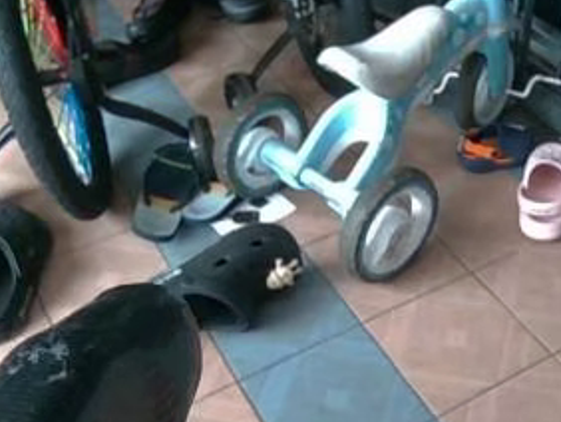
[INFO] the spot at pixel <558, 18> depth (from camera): 1.35 meters
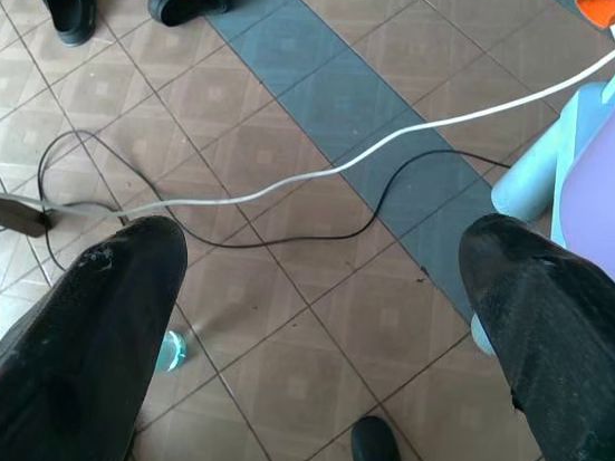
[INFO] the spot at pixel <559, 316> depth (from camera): 0.07 meters
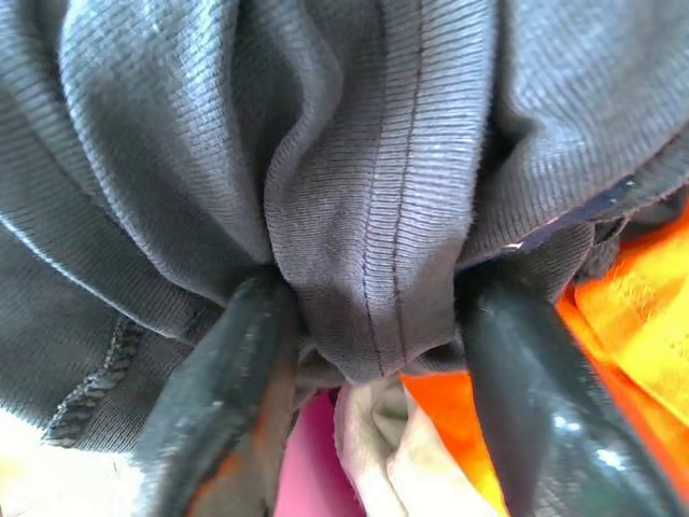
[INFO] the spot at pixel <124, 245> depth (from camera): 0.08 meters
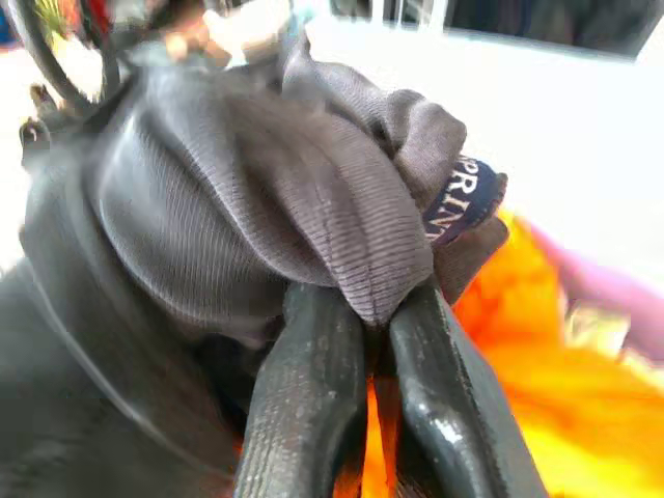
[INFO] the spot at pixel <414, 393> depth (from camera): 0.06 meters
